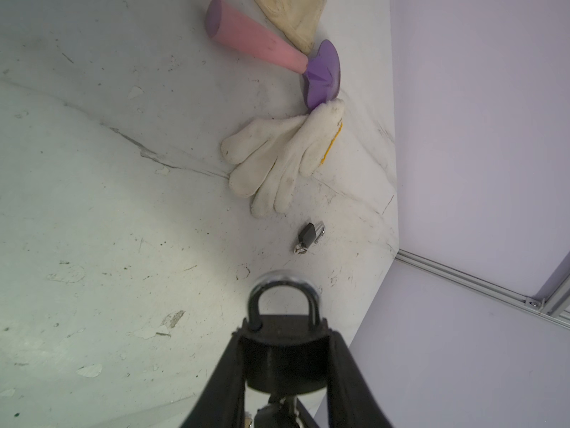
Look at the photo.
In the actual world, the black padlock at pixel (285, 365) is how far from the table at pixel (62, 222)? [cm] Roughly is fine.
About 17 cm.
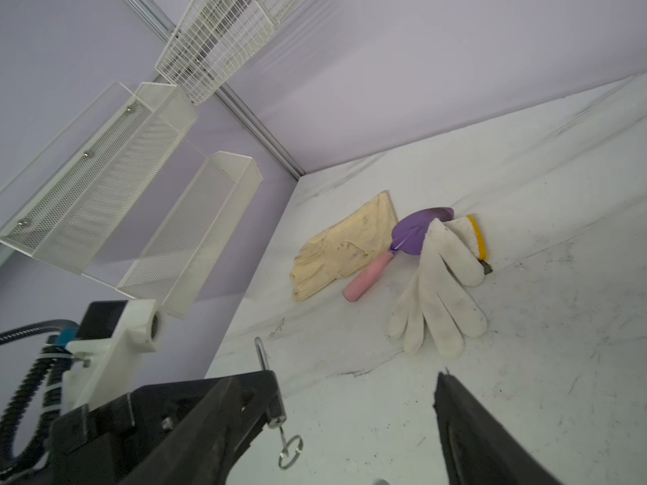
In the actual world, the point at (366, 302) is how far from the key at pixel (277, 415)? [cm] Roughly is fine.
About 27 cm.
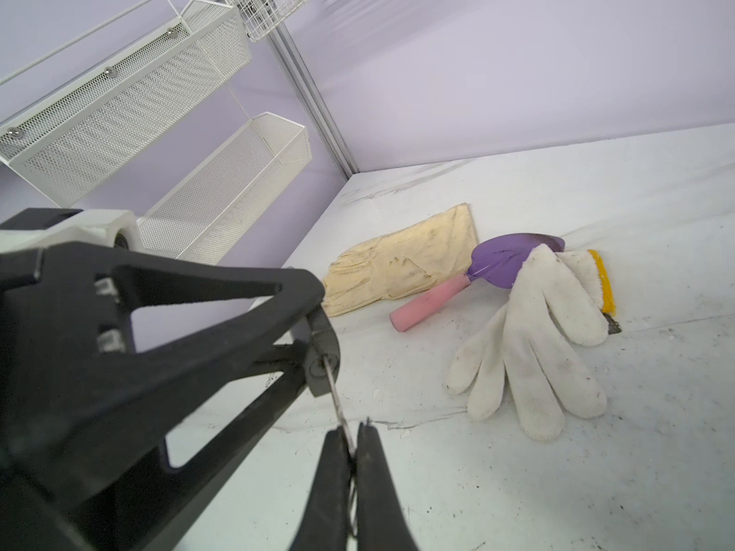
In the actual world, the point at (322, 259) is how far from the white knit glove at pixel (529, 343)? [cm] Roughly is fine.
About 38 cm.
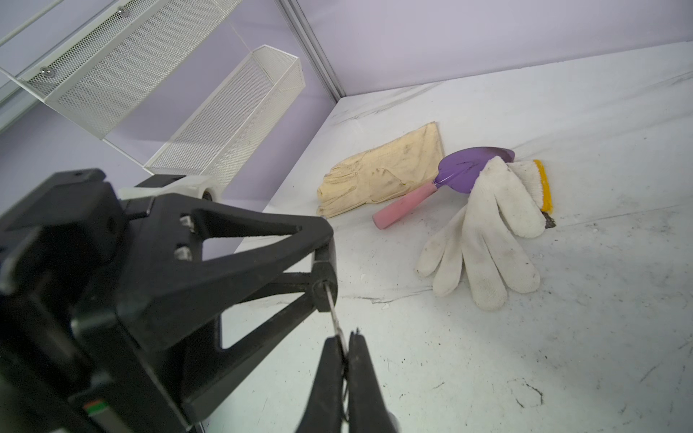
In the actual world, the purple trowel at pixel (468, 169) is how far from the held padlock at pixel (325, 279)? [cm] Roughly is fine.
About 30 cm.
